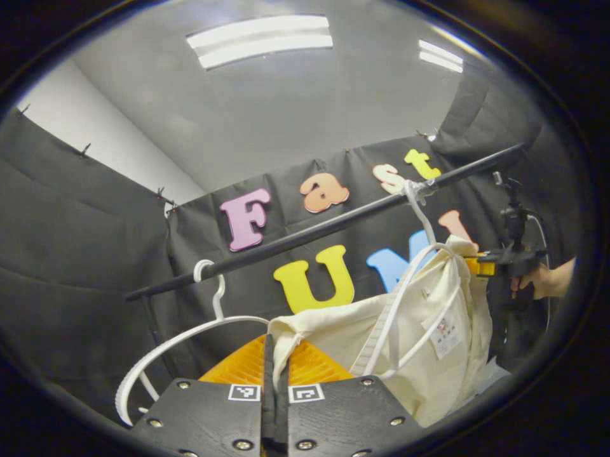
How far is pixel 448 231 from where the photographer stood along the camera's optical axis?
94.1cm

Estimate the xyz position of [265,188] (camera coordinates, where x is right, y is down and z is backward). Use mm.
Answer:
(-218, -258, -1101)

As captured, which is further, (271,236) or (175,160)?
(175,160)

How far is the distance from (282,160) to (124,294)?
241.2cm

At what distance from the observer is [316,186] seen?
110.3 centimetres

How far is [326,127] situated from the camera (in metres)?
2.11

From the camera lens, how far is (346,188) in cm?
107.9

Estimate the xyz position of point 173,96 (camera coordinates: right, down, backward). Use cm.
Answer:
(-117.4, -147.4, -123.0)

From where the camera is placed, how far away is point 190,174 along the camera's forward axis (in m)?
2.28

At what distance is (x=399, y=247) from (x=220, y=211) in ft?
3.13

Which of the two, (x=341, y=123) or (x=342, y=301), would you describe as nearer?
(x=342, y=301)

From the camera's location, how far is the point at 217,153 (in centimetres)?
212.7

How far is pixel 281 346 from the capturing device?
0.11 m

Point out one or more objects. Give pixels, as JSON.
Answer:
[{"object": "cream garment", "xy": [433, 355]}, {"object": "rail", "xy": [326, 230]}]

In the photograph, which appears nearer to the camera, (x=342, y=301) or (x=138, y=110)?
(x=342, y=301)

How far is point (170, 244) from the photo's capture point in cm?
93.6

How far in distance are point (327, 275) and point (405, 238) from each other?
1.490 ft

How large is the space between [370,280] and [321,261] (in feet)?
0.84
